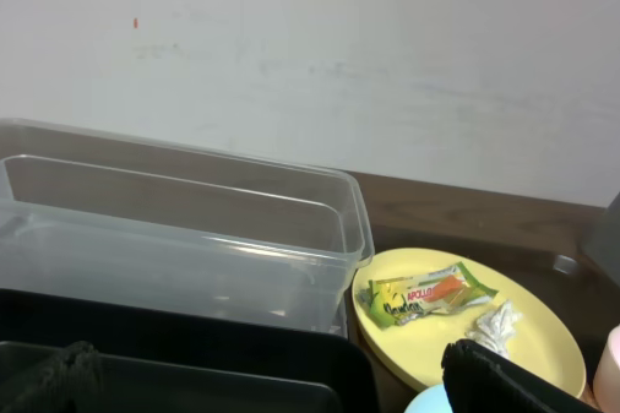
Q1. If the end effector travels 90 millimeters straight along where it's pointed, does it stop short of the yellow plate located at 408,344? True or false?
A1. true

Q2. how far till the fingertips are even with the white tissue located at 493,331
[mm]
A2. approx. 192 millimeters

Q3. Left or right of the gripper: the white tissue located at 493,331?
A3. right

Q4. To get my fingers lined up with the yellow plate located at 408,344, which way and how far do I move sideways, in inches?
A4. right by 4.4 inches

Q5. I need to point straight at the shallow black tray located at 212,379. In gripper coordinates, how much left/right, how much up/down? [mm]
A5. left by 40 millimeters and down by 146 millimeters

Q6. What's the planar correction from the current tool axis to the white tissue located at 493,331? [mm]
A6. right by 190 millimeters and down by 161 millimeters

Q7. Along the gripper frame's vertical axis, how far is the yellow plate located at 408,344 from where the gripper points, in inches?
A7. down by 6.4 inches

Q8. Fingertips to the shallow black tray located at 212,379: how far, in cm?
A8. approx. 19.8 centimeters

